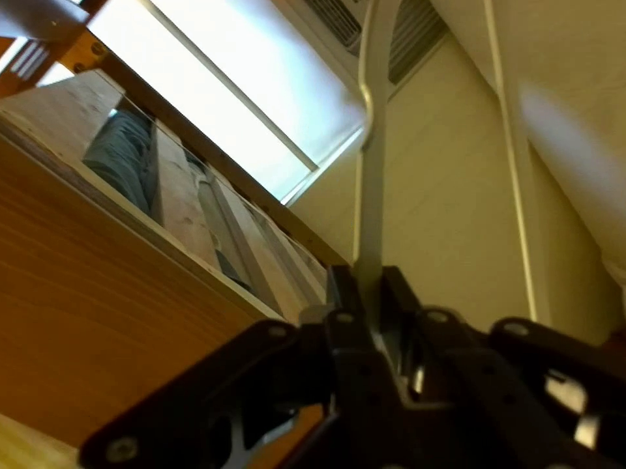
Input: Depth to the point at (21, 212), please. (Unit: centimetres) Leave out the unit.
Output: 16.4
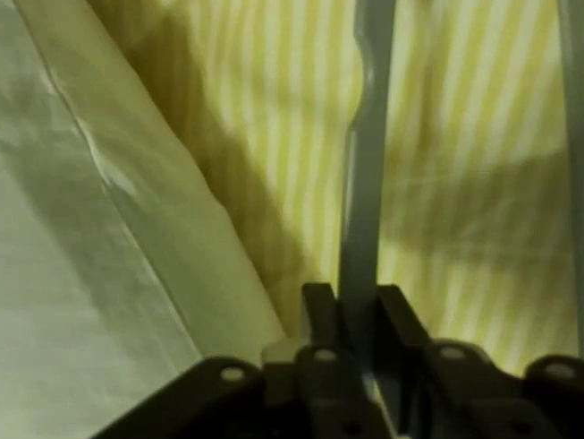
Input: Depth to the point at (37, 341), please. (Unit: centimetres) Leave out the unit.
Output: 15.6
